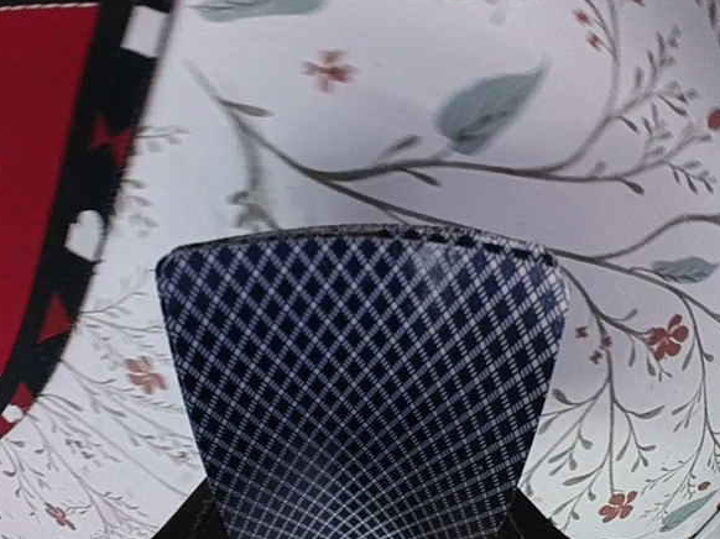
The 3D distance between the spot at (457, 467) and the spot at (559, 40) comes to 0.10 m.
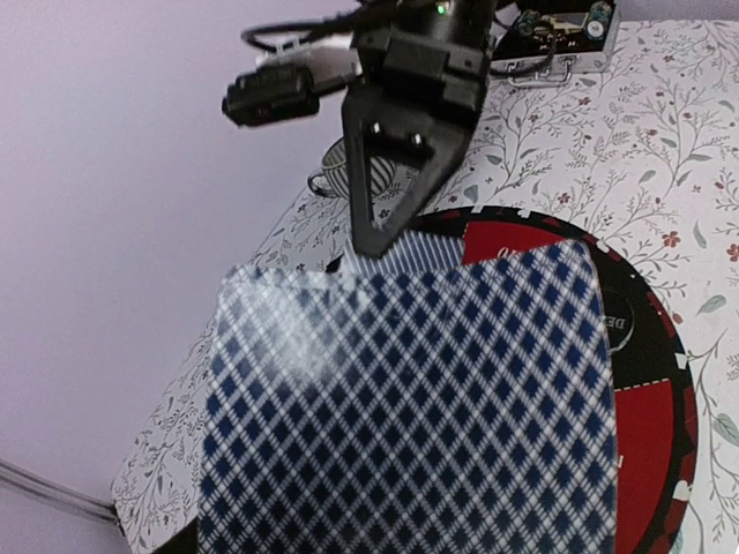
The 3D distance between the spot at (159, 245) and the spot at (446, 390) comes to 0.59 m.
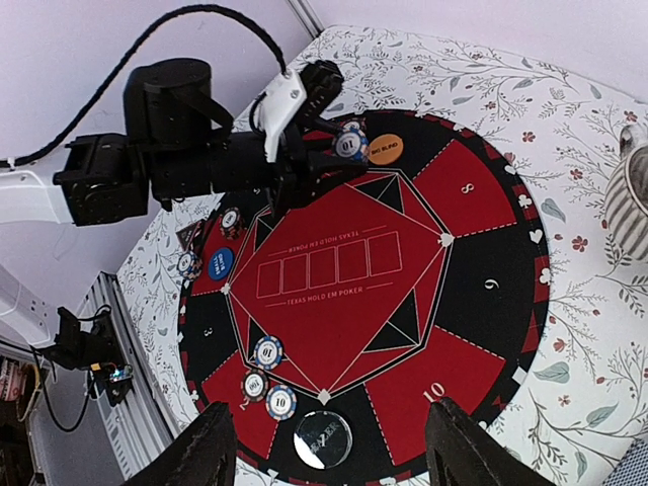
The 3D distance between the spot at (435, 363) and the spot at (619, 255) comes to 0.21 m.
